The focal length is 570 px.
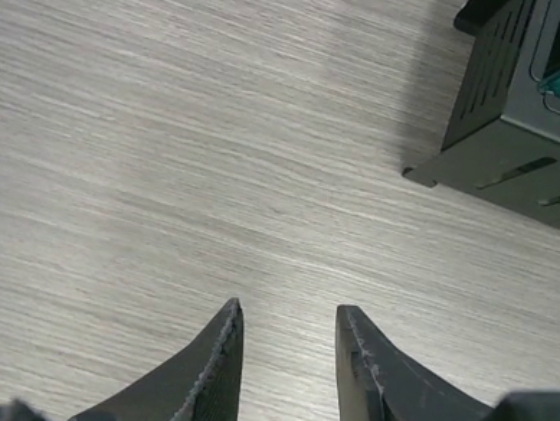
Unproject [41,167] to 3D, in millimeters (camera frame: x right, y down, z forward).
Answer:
(-133, -23, 322)

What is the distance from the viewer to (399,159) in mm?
337

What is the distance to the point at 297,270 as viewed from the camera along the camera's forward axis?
325 mm

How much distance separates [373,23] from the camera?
34.5 centimetres

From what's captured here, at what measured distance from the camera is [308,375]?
0.319 m

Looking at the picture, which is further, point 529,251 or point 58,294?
point 529,251

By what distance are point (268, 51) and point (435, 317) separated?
18.5 centimetres

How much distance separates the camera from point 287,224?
1.075 feet

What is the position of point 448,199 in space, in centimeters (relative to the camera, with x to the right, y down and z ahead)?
(10.1, -0.6, 33.7)

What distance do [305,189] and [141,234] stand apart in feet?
0.317

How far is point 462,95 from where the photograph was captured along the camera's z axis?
0.311m

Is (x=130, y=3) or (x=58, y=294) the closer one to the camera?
(x=58, y=294)

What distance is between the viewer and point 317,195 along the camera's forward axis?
1.086ft

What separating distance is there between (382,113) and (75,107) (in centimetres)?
17.6

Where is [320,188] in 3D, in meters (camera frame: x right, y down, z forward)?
(0.024, -0.013, 0.332)

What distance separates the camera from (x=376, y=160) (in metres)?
0.336

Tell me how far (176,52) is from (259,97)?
0.054 metres

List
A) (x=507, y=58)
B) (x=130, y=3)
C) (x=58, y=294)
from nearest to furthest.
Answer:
(x=507, y=58)
(x=58, y=294)
(x=130, y=3)

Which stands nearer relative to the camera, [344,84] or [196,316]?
[196,316]

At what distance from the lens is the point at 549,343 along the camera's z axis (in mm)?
331

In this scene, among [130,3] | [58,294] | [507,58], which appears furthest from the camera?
[130,3]

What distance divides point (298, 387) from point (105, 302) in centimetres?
11.8

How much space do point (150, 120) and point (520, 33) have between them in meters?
0.199
